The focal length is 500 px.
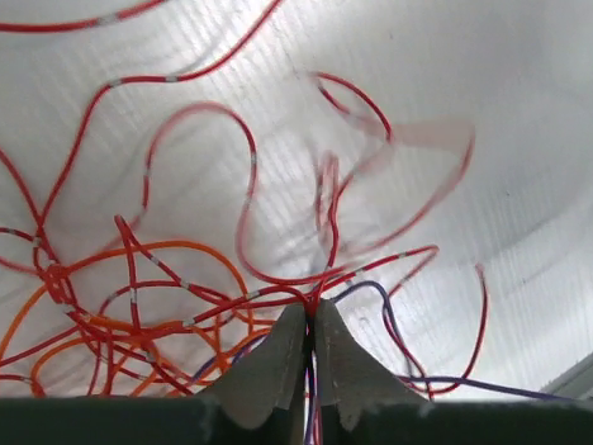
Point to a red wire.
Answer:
(336,274)

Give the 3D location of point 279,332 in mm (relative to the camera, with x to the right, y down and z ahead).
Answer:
(-5, 25, 112)

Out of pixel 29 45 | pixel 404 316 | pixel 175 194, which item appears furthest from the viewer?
pixel 404 316

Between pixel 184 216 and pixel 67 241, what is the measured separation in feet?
0.113

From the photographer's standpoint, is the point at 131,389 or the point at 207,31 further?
the point at 131,389

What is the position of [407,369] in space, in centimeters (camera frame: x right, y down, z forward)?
(4.6, 6.3, 20.9)

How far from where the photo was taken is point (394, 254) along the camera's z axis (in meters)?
0.187

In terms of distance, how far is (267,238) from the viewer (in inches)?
6.64

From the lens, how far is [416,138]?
17.5 centimetres

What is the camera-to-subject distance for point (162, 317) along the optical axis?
16.5 centimetres

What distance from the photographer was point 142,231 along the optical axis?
0.154 metres

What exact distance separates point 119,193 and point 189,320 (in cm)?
4.9

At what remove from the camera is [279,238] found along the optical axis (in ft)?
0.558

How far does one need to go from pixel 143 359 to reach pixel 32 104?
3.39 inches

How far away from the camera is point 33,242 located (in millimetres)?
145

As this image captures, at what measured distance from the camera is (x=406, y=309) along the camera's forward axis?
0.198m

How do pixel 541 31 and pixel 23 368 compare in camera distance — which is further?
pixel 541 31
